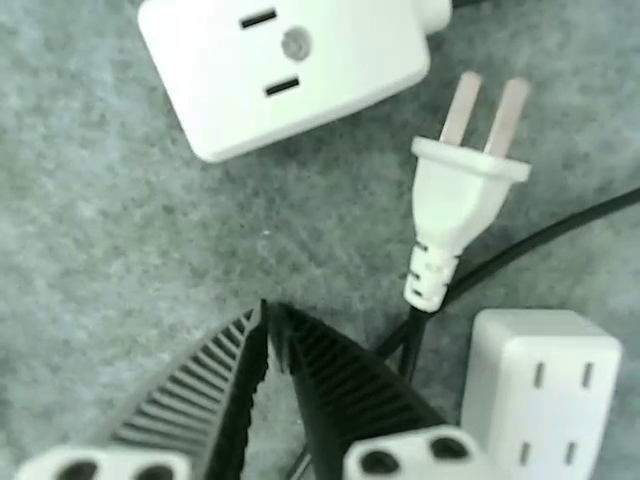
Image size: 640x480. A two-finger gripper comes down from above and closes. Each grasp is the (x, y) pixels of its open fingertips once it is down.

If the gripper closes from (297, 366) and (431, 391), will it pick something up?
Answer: No

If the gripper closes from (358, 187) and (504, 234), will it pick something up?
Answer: Yes

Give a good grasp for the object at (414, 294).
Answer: [[353, 210], [497, 253]]

